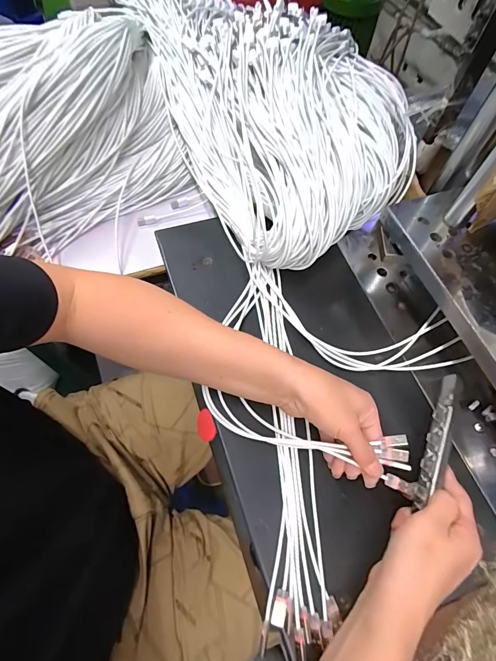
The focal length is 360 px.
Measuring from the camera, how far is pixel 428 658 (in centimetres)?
33.1

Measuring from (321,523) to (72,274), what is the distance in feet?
1.19

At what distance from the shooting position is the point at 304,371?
1.155ft

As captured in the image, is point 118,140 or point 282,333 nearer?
point 282,333

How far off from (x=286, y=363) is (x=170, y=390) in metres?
0.28

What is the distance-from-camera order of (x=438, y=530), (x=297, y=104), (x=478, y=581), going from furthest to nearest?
1. (x=297, y=104)
2. (x=478, y=581)
3. (x=438, y=530)

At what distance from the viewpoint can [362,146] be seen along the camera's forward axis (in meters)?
0.47

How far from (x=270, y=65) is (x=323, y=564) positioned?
0.62 metres

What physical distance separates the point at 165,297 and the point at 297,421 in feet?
0.65

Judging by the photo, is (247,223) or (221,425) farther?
(247,223)

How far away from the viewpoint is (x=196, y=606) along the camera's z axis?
46.5cm

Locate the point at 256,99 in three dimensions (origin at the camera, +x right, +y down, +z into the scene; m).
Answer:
(0.013, -0.326, 0.507)

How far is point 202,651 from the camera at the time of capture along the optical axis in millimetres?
449

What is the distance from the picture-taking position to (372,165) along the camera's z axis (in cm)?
47.9

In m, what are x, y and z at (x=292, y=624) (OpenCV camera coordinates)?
(0.041, 0.272, 0.332)

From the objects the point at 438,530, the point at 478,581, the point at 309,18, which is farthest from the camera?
the point at 309,18

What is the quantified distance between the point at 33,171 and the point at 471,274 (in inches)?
22.16

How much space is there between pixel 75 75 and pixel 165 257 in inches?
10.05

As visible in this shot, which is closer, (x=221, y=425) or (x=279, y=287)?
(x=221, y=425)

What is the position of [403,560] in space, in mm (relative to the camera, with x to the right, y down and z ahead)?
(129, 191, 299)

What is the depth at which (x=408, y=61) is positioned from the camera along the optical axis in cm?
179.1

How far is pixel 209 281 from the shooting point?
1.652 feet

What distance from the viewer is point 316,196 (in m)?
0.42
